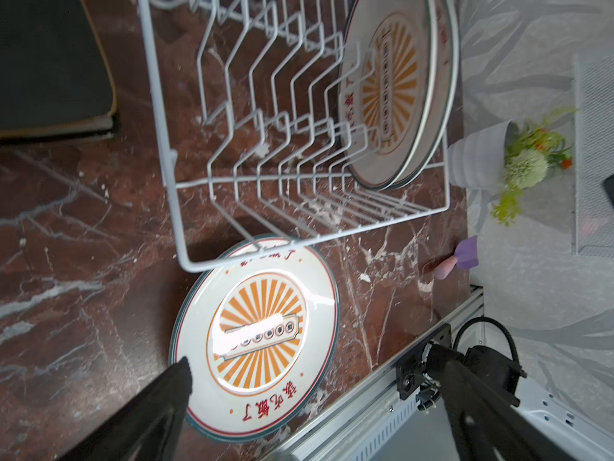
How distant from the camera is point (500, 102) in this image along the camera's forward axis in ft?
2.035

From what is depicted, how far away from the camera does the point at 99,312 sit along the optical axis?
0.219 meters

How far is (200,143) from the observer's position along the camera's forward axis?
26.2cm

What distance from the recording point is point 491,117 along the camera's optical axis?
0.639 metres

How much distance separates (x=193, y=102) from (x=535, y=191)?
73.1 centimetres

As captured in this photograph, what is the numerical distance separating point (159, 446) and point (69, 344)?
0.619 ft

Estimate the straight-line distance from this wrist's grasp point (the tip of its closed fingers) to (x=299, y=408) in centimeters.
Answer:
25.7

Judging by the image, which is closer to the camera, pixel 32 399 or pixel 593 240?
pixel 32 399

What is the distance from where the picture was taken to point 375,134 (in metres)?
0.303

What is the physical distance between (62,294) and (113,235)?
2.05 inches

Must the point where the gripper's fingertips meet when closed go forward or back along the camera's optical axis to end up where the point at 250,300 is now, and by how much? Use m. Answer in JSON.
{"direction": "forward", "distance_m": 0.188}

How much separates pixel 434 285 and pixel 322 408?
1.106 ft

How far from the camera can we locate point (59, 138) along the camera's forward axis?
0.183 meters

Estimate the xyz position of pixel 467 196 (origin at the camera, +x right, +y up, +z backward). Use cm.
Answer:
(40.8, 8.1, -64.3)

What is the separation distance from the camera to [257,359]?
0.290m

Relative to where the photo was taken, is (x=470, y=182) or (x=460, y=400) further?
(x=470, y=182)

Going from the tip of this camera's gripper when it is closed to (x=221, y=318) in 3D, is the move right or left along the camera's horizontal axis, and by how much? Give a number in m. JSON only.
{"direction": "left", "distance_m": 0.087}

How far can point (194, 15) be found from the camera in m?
0.255

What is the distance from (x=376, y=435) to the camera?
0.434 metres

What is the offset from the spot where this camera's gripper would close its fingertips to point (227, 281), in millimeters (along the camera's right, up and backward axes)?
(-81, 4, -165)

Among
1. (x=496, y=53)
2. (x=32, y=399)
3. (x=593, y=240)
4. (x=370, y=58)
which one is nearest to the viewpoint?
(x=32, y=399)

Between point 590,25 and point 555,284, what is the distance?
19.87 inches

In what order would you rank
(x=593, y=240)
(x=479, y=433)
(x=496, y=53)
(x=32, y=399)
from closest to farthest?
(x=479, y=433) → (x=32, y=399) → (x=593, y=240) → (x=496, y=53)

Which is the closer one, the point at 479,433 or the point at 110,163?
the point at 479,433

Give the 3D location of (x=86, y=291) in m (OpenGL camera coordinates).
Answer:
(-0.176, -0.045, -0.214)

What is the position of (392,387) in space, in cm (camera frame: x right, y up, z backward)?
(15.5, -26.4, -46.4)

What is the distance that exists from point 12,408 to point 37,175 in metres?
0.156
